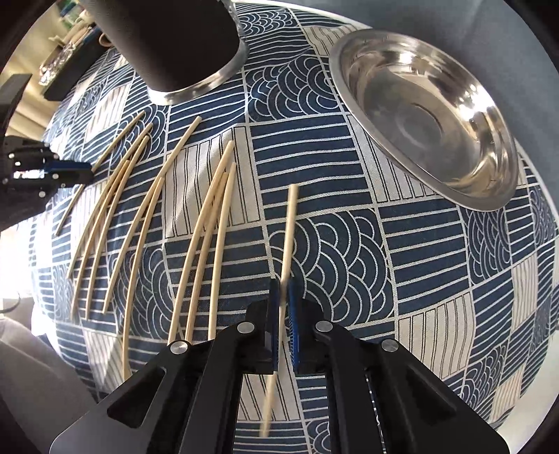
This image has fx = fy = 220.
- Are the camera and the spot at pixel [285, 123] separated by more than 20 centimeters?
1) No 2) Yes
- 1
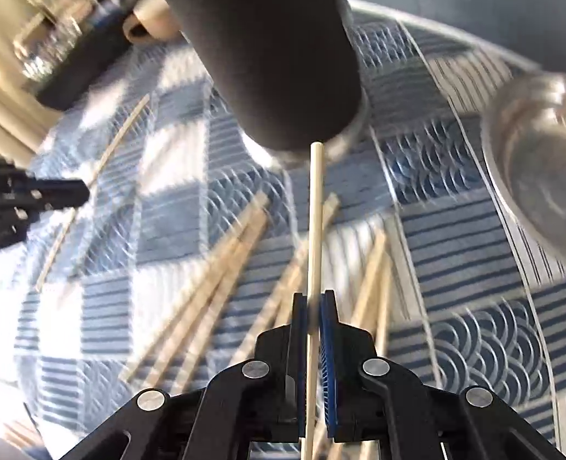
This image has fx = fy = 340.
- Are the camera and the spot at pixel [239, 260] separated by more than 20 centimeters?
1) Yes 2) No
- 1
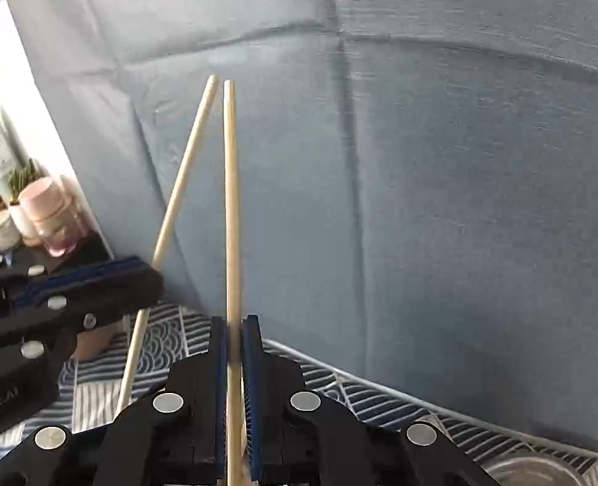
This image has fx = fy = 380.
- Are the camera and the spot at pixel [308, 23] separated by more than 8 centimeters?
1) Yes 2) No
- 1
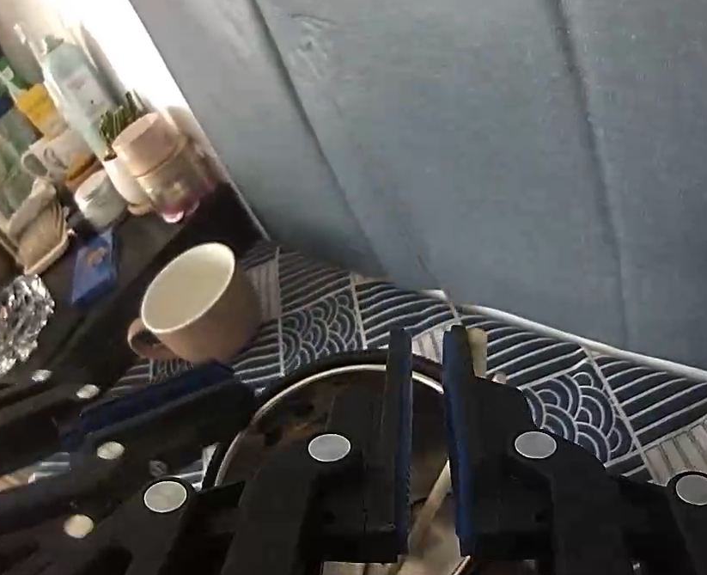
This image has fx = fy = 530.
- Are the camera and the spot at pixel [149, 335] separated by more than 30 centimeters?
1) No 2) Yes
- 2
